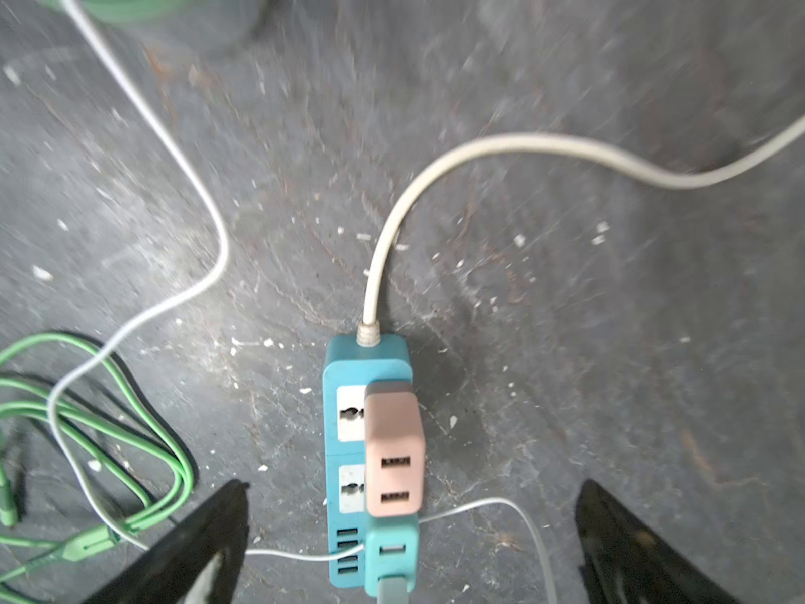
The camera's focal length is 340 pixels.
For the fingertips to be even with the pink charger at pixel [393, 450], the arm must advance 40 mm.
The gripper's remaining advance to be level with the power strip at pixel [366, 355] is 89 mm.
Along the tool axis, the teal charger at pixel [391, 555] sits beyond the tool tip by 31 mm.
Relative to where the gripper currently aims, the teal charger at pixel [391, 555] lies 13 mm to the left and 84 mm down.
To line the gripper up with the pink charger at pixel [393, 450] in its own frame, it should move 11 mm to the left and 28 mm down.
